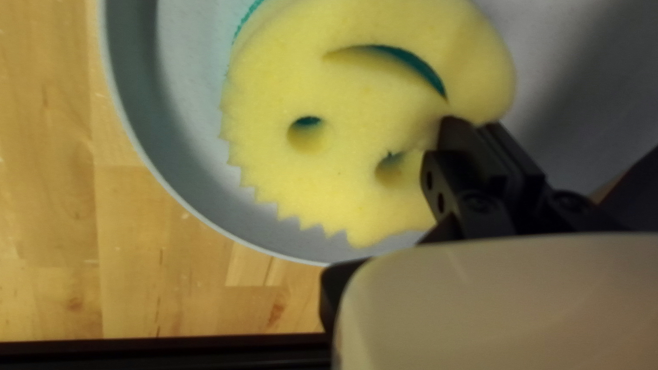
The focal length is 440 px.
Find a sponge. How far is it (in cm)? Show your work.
Position in the image: (359, 100)
Endpoints: (245, 22), (434, 145)
Size in pixels = sqrt((434 - 245)^2 + (145 - 22)^2) = 225 px
Physical size: about 7.6 cm
Depth = focal length * physical size / size in pixels = 440 * 7.6 / 225 = 14.9 cm
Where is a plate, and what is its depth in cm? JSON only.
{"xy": [185, 58], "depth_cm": 16.7}
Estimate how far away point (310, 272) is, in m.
0.274
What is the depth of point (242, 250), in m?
0.250
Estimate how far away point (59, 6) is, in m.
0.151
